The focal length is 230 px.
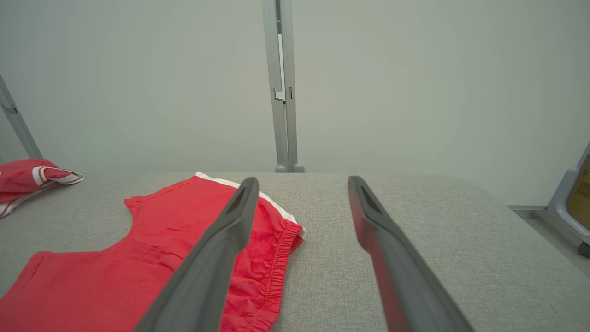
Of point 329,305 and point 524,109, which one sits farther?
point 524,109

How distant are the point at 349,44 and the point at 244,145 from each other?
416 millimetres

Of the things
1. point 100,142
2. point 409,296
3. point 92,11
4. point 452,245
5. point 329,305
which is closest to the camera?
point 409,296

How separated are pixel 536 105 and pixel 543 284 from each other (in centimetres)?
63.4

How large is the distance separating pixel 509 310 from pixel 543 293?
5.0 cm

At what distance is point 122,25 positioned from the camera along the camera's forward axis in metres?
0.579

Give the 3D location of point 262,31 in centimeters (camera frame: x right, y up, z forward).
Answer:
(-8.3, 34.2, 57.7)

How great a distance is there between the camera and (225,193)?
37.0 centimetres

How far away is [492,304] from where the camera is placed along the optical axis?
0.210 metres

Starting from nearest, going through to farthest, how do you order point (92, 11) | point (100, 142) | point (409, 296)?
point (409, 296) → point (92, 11) → point (100, 142)

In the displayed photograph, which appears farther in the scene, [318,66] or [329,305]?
[318,66]

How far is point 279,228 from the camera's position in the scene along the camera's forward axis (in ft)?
0.874

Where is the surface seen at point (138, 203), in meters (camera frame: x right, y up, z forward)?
(-0.245, -0.061, 0.350)

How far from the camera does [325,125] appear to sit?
678mm

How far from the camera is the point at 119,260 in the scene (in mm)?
250

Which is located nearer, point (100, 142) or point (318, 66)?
point (318, 66)

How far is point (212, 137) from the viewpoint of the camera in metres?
0.712

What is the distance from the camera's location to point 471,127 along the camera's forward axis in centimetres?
64.9

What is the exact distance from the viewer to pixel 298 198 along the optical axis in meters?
0.366

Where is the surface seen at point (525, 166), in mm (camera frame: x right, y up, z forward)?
(737, -4, 696)

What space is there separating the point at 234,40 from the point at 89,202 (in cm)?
48.4

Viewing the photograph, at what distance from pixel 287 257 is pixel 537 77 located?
79.7 centimetres

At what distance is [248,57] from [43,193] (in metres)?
0.532
